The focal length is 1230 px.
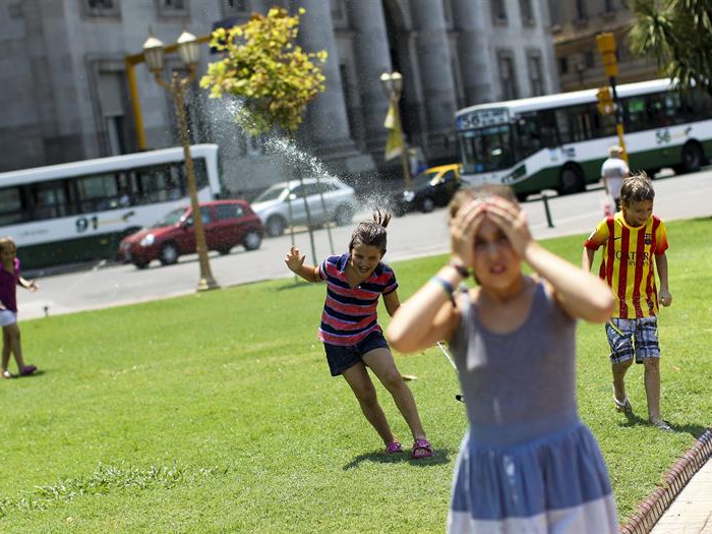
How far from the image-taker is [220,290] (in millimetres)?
23433

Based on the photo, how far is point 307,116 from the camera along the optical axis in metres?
50.4

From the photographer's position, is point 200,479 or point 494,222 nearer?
point 494,222

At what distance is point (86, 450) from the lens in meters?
8.85

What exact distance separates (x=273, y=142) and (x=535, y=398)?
31589 millimetres

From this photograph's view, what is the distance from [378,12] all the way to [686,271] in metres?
41.7

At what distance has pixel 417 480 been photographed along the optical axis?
6.67 metres

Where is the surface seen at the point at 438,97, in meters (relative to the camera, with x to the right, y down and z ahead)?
(4.05, -8.29, 59.89)

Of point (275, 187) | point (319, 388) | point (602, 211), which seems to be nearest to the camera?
point (319, 388)

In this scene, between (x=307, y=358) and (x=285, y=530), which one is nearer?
(x=285, y=530)

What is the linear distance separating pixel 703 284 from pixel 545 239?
30.6 ft

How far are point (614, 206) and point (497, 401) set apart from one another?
696 inches

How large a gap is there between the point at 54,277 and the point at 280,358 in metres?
23.9

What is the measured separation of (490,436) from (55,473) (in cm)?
513

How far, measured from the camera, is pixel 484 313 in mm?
3584

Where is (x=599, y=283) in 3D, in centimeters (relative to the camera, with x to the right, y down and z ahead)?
(70, 5, 351)

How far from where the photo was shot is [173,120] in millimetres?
45435

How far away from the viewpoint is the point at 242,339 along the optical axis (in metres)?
15.2

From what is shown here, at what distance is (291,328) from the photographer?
1566 centimetres

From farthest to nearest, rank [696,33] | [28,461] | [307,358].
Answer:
1. [696,33]
2. [307,358]
3. [28,461]

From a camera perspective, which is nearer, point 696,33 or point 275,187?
point 696,33

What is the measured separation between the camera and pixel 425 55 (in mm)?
60174

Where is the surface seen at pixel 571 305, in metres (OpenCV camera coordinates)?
(0.61, 0.11, 3.47)
